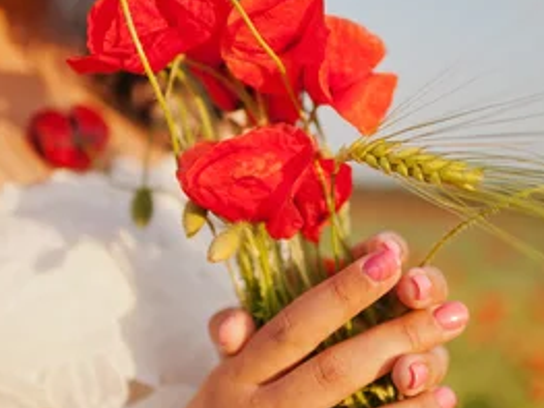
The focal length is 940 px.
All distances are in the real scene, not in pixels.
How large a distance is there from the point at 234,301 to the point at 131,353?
0.61 ft

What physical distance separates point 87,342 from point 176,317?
0.12 m

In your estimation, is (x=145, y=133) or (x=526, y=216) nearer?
(x=526, y=216)

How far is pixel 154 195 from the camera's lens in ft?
4.15

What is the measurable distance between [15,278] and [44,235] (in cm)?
8

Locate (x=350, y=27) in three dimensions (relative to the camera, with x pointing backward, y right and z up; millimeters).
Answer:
(-732, 62, 138)

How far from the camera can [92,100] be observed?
148cm

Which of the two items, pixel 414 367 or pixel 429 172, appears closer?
pixel 429 172

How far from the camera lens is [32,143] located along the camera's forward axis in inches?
50.8

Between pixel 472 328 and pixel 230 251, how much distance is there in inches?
147

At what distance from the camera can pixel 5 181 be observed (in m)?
1.21

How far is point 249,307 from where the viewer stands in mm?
878

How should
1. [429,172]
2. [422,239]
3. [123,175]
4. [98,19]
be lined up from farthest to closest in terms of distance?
[422,239] → [123,175] → [98,19] → [429,172]

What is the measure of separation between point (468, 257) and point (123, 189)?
9.11 m

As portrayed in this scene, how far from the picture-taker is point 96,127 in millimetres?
1326

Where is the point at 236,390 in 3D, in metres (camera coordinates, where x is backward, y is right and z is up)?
(-0.83, -0.03, -0.16)

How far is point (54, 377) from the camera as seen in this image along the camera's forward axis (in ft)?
3.53

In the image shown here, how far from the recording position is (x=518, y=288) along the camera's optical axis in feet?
23.3

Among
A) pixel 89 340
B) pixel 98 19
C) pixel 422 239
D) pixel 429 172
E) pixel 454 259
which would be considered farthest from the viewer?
pixel 422 239

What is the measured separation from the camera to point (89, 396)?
1092mm

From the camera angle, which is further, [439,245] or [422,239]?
[422,239]

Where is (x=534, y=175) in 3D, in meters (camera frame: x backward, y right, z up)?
(-0.65, 0.18, 0.02)

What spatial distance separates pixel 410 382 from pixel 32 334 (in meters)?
0.48
